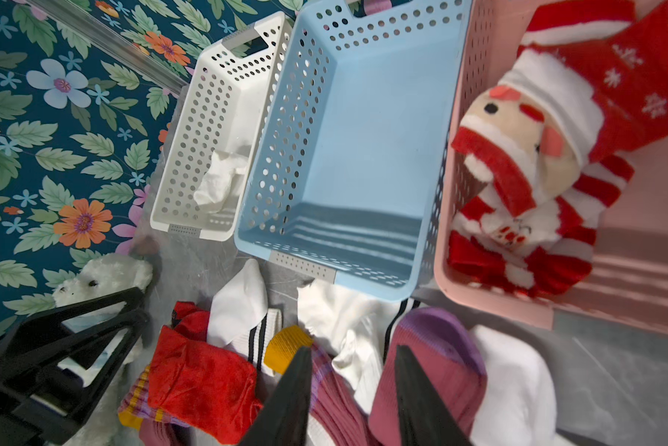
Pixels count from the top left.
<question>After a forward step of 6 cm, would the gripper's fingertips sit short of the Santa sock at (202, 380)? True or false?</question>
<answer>true</answer>
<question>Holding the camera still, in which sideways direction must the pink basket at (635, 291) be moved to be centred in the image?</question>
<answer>left</answer>
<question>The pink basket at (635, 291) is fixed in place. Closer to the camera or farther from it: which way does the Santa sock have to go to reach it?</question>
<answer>closer</answer>
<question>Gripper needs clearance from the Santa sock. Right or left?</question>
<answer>right</answer>
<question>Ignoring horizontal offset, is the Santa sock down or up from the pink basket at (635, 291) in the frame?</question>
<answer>down</answer>
